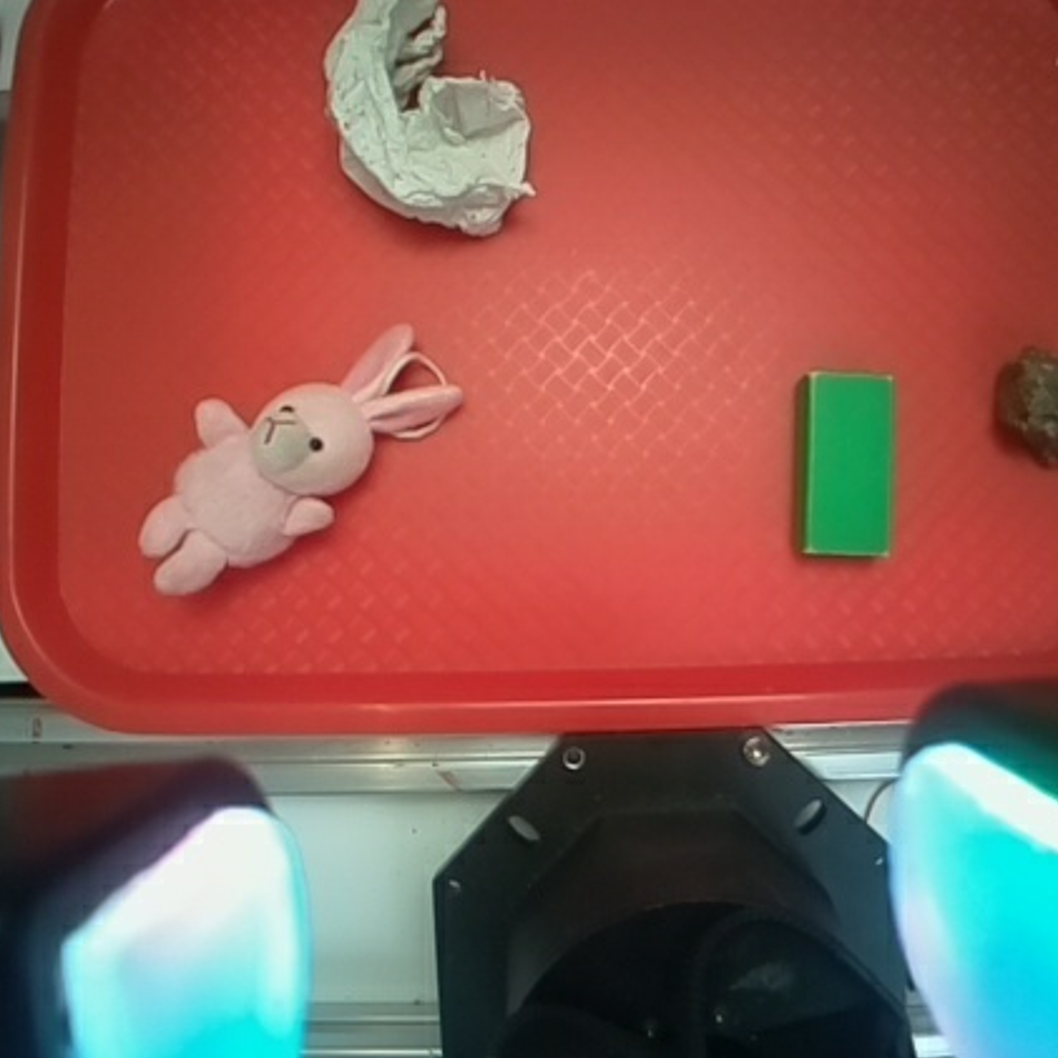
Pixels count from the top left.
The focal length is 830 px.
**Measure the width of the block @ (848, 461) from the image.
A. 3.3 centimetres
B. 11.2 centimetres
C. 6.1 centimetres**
A

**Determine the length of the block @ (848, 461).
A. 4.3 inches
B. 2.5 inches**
B

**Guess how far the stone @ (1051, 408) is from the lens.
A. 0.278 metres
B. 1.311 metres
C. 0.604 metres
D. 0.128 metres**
A

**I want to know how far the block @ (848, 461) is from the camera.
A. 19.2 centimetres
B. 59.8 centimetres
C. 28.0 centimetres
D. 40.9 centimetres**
C

